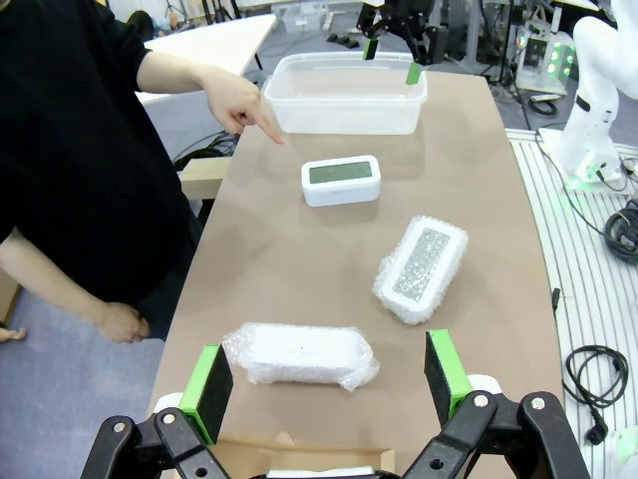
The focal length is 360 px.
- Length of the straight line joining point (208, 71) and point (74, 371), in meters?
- Around 1.668 meters, point to point.
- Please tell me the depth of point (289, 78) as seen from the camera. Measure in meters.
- Estimated at 0.782 meters.
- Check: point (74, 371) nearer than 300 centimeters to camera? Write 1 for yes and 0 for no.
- 1
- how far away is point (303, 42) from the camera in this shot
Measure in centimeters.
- About 286.7 centimeters from the camera.
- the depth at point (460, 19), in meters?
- About 2.308 meters from the camera.
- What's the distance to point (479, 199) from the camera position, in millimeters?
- I'd say 613 millimeters.
